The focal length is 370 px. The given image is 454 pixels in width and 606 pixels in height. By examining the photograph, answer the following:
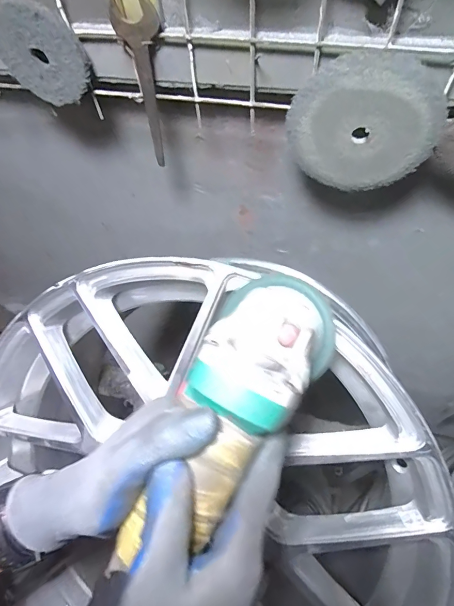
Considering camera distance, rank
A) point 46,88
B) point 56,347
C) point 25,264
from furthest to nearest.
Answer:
point 25,264, point 56,347, point 46,88

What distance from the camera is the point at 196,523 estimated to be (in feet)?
0.727

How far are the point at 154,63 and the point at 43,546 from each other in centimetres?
39.3

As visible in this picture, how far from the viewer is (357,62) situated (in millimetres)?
286

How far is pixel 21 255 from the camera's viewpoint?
2.498 feet

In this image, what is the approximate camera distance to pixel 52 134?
1.582ft

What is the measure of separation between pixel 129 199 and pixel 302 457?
43.6 centimetres

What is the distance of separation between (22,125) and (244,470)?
1.621 feet

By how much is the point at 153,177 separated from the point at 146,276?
0.222 metres

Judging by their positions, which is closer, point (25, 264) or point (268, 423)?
point (268, 423)

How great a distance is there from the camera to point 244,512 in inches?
8.80

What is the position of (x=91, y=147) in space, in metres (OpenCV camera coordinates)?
(-0.179, -0.206, 0.492)

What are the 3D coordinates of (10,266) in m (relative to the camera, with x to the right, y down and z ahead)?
(-0.465, -0.080, 0.802)

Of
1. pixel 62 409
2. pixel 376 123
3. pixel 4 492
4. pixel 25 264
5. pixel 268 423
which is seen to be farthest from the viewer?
pixel 25 264

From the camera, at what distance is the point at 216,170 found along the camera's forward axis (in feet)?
1.572

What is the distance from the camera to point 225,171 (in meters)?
0.479

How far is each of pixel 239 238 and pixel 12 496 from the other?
0.430 m

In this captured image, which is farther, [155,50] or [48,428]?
[48,428]

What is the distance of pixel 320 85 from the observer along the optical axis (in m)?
0.304

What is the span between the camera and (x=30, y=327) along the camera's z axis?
40.2cm

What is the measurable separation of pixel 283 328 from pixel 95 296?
0.223 m

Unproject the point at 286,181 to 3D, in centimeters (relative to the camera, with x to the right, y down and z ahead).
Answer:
(7.4, -15.1, 46.2)

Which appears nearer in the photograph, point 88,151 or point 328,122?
point 328,122
